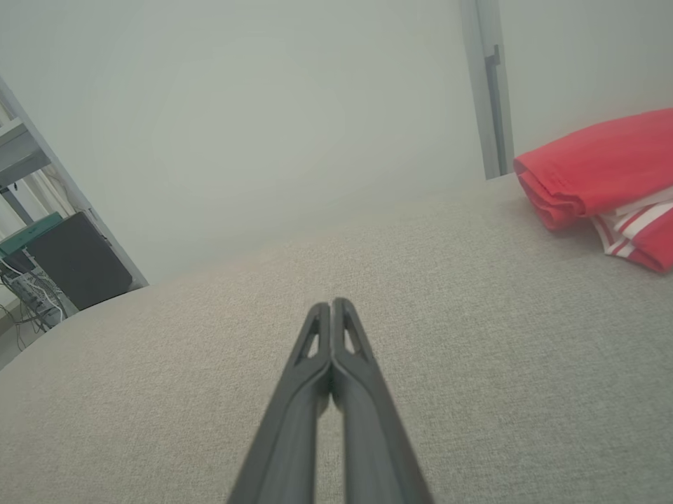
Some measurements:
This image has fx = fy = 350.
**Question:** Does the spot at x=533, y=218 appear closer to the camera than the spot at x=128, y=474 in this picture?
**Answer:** no

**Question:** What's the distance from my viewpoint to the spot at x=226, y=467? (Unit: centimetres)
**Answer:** 22.6

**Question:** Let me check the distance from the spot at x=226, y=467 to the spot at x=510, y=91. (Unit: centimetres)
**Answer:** 79.8

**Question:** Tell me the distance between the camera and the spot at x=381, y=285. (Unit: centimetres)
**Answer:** 33.5

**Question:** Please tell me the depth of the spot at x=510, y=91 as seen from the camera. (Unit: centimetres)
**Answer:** 71.6

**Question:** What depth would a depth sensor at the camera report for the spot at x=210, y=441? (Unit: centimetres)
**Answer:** 24.7

